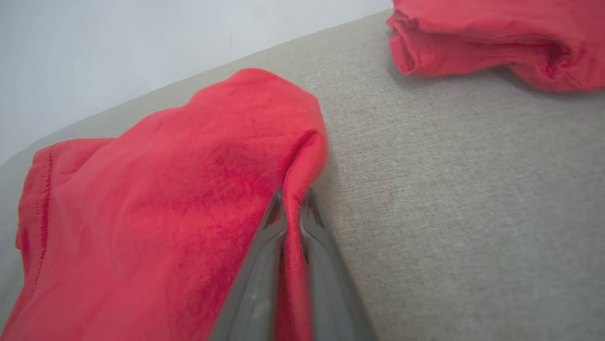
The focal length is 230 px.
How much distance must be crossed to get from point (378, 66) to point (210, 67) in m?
0.470

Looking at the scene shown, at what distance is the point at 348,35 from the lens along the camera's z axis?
0.287 meters

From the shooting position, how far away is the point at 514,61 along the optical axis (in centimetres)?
14.1

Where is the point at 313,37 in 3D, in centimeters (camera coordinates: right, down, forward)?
(1.5, -21.2, 32.4)

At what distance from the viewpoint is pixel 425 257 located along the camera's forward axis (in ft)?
0.358

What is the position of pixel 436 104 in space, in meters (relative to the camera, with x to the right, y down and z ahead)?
(0.094, -0.058, 0.160)

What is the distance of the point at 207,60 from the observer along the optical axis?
20.91 inches

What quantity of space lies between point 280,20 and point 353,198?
50.5 cm

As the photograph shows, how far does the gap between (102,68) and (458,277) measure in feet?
2.491

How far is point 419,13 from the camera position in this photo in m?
0.154

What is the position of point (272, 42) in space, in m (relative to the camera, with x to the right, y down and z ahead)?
(-0.065, -0.323, 0.511)

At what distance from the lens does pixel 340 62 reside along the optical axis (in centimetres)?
23.8

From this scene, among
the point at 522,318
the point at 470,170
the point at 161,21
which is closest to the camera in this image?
the point at 522,318

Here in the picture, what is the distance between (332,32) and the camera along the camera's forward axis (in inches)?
12.36

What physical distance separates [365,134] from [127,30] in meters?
0.604

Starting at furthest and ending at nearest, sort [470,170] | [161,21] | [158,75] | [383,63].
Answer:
1. [158,75]
2. [161,21]
3. [383,63]
4. [470,170]

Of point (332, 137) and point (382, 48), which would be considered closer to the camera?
point (332, 137)

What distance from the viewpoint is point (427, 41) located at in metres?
0.153

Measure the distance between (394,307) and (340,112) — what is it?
140mm

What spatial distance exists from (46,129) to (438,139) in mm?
947

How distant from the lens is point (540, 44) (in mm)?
130

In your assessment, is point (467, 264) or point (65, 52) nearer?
point (467, 264)

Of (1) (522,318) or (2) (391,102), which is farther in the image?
(2) (391,102)
